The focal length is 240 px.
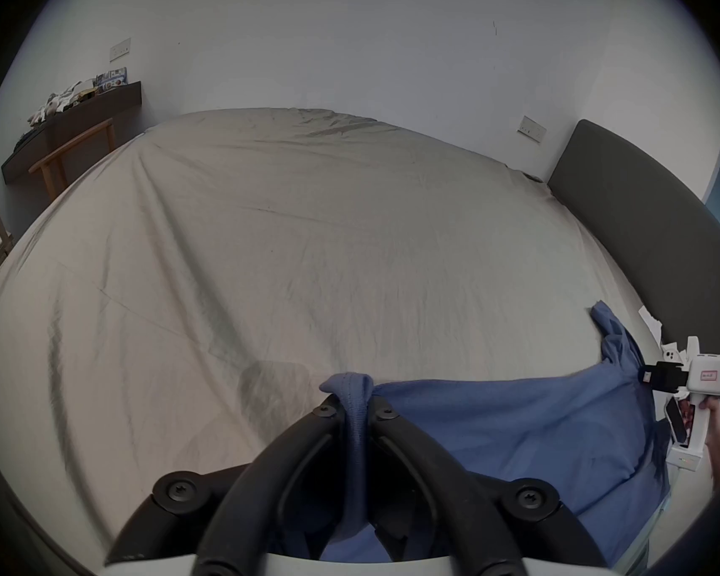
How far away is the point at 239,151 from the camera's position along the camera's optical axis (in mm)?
438

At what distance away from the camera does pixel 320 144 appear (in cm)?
52.9

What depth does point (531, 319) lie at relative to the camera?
0.272 meters

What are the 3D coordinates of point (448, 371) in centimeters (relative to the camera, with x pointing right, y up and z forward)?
(8.1, -7.6, 20.1)

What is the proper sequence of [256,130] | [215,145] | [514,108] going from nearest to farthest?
[215,145] → [256,130] → [514,108]

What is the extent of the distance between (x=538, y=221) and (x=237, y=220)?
733 millimetres

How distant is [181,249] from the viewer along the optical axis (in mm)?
229

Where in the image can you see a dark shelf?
[70, 126]

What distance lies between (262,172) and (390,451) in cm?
44.8

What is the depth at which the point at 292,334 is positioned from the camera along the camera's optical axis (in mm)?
196

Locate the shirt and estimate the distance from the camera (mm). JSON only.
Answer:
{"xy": [503, 428], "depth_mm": 159}

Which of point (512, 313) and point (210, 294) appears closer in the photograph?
point (210, 294)

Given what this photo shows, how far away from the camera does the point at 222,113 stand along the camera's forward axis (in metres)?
0.707

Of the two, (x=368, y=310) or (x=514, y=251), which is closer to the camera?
(x=368, y=310)

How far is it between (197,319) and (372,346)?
159 mm

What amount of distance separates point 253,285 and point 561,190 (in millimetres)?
1481

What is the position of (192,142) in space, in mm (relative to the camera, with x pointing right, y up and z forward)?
(-449, 392, 463)

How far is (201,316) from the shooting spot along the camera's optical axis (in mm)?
184

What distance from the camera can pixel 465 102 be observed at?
80.8 centimetres
